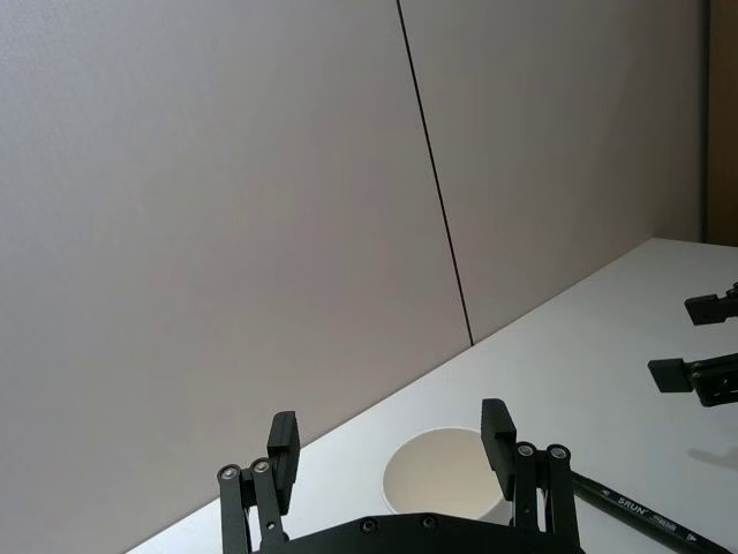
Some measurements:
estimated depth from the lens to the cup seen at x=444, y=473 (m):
0.352
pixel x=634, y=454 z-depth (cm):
41.4
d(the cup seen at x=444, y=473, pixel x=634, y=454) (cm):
19.6
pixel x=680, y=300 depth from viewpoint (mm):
623
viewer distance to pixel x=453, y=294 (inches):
24.1
